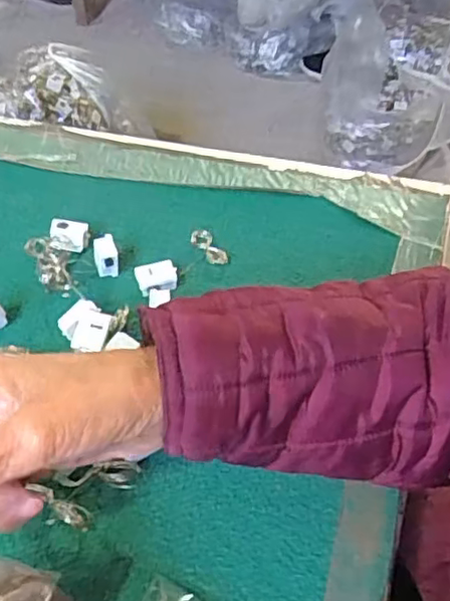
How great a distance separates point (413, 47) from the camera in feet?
5.057

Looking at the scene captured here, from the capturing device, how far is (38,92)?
108.4 centimetres

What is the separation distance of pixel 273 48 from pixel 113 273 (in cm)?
160.5

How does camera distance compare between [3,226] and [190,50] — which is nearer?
[3,226]

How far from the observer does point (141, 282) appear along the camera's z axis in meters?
0.452

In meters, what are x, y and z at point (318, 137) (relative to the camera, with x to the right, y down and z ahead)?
(0.212, -0.367, 1.501)

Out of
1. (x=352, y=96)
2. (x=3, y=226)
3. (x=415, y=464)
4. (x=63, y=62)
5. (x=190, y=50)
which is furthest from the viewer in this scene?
(x=190, y=50)

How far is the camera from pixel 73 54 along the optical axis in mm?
1163

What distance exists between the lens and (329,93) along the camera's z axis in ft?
5.110

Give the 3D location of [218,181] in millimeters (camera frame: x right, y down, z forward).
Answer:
(-6, -100, 558)

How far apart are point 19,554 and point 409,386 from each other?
21.3 cm

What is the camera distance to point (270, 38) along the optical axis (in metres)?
1.890

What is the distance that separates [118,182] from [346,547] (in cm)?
35.5

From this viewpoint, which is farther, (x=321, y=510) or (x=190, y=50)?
(x=190, y=50)

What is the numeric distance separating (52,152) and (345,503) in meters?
0.410

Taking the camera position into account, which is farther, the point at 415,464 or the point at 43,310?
the point at 43,310

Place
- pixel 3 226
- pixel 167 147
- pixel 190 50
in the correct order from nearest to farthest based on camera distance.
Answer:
1. pixel 3 226
2. pixel 167 147
3. pixel 190 50

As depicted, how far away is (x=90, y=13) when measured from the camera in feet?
7.262

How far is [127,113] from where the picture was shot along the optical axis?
3.855 feet

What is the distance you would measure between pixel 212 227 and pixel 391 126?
1.047 metres

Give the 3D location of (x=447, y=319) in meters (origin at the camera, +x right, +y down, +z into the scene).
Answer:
(0.113, 0.010, 0.332)

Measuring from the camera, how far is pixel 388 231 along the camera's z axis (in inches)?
19.71

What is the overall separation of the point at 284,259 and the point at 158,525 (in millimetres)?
225
